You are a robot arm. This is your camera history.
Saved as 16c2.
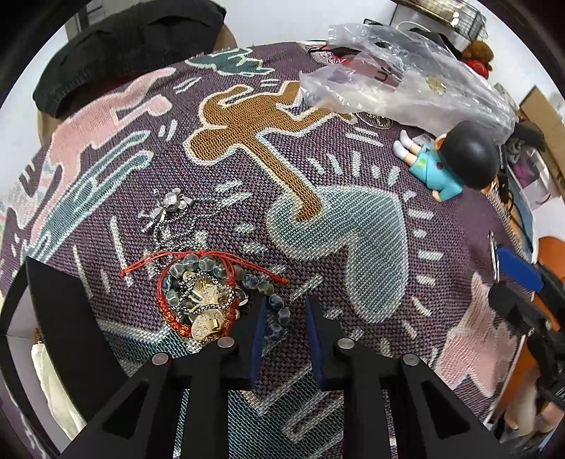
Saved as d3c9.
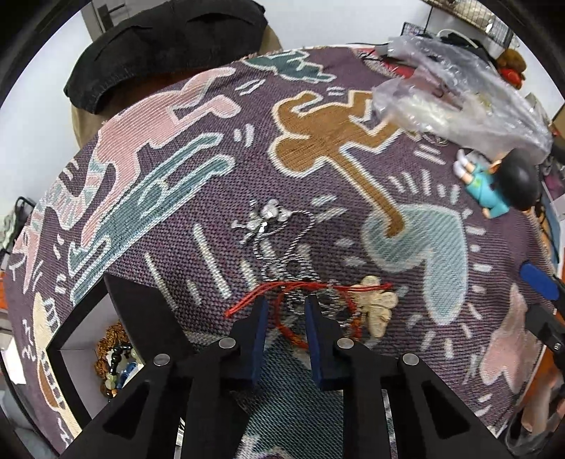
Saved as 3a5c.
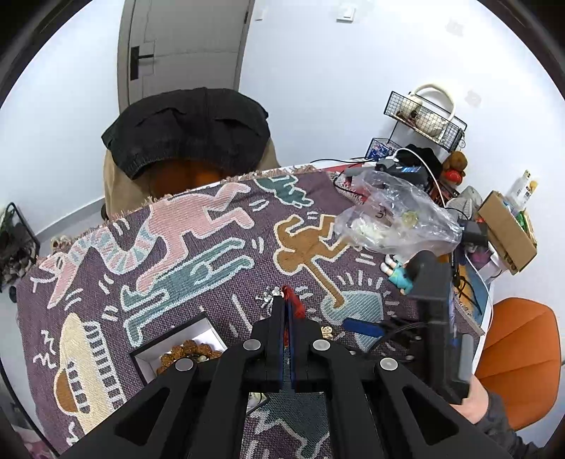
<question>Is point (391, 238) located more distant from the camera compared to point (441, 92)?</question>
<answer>No.</answer>
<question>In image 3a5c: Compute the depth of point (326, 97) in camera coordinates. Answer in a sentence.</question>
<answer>The z-distance from the camera to point (326, 97) is 85.8 cm.</answer>
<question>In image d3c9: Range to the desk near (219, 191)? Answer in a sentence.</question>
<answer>The distance between the camera and the desk near (219, 191) comes out to 17.0 cm.</answer>
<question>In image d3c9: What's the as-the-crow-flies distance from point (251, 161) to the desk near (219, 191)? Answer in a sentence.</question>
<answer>The 3D distance between point (251, 161) and the desk near (219, 191) comes to 3.8 cm.</answer>
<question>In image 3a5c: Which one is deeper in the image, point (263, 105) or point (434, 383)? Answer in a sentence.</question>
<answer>Of point (434, 383) and point (263, 105), the camera is farther from point (263, 105).</answer>
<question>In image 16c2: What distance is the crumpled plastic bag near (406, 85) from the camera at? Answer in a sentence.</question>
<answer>Seen from the camera, the crumpled plastic bag near (406, 85) lies at a depth of 14.0 cm.</answer>
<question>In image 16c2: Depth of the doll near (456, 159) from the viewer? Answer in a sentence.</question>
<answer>Relative to the camera, the doll near (456, 159) sits at a depth of 12.7 cm.</answer>
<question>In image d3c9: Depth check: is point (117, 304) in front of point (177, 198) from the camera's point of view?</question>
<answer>Yes.</answer>
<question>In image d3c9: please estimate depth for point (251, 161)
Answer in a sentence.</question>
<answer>From the lens, point (251, 161) is about 17.6 cm away.</answer>
